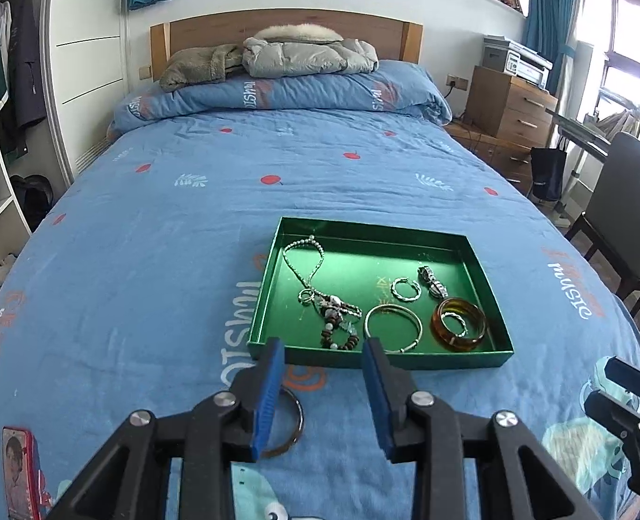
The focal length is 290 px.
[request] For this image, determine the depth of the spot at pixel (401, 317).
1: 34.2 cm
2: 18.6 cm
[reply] 1
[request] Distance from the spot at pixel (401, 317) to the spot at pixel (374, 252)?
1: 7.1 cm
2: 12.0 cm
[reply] 2
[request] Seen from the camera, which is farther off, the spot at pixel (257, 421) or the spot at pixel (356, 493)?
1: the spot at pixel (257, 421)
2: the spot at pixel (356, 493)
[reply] 2
